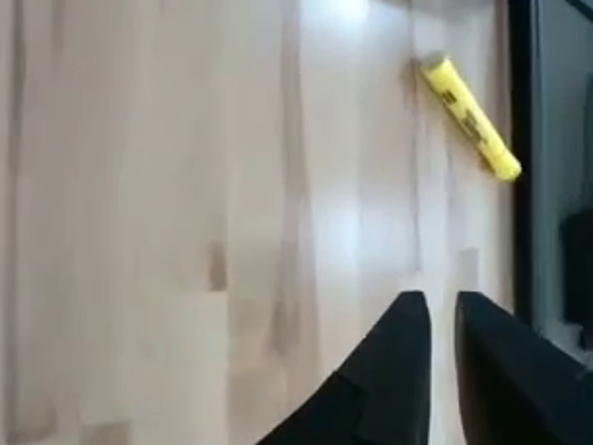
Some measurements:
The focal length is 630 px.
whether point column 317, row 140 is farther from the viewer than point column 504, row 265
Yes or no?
No
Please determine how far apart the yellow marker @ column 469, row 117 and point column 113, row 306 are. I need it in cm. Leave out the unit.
25.9
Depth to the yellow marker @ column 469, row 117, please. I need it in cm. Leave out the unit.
40.1
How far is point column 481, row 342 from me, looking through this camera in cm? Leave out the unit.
8.4
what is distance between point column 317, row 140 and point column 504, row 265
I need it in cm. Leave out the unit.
21.3
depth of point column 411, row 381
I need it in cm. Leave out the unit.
7.1
